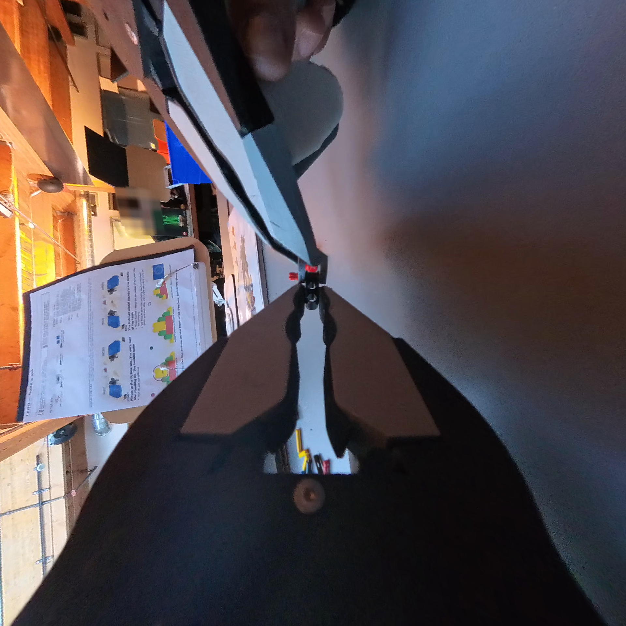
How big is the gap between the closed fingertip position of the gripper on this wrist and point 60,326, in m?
0.67

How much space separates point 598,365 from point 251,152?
4.98 inches

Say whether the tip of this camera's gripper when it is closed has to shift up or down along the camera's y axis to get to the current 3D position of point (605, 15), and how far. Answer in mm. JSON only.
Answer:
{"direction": "up", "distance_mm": 55}

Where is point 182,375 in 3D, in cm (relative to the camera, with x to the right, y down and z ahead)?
(-4.0, 1.9, 8.0)

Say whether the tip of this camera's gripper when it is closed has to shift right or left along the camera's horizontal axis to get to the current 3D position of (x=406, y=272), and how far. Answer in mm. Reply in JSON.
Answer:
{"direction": "right", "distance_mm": 44}

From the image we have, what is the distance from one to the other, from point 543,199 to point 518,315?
34mm

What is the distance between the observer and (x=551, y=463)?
0.08 m

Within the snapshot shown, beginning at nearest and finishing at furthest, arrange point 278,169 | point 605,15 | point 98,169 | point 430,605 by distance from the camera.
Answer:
1. point 430,605
2. point 605,15
3. point 278,169
4. point 98,169

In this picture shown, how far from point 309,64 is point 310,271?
0.09 metres

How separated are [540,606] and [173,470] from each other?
6.7 cm

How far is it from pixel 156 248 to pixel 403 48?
0.55 metres

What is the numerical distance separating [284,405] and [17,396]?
6.13 metres

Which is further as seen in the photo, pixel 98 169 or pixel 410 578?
pixel 98 169

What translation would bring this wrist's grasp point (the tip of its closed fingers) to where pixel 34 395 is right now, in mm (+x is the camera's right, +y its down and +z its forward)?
(-585, 189, 399)

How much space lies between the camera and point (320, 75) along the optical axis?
0.376ft

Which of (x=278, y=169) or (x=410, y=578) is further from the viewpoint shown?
(x=278, y=169)

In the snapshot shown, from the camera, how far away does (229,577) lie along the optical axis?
4.1 centimetres

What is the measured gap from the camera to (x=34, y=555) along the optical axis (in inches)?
181.86

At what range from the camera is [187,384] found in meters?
0.08

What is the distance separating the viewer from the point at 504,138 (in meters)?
0.08

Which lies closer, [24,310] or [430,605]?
[430,605]

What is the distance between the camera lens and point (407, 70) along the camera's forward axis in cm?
11.4

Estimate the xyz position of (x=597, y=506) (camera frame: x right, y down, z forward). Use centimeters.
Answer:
(7.5, 5.1, 6.9)

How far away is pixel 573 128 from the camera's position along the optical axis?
0.07 meters

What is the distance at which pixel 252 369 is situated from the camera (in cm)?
8.2

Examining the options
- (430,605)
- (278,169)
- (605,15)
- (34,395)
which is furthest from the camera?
(34,395)

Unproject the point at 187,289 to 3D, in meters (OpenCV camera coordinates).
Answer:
(-0.242, -0.046, 0.506)
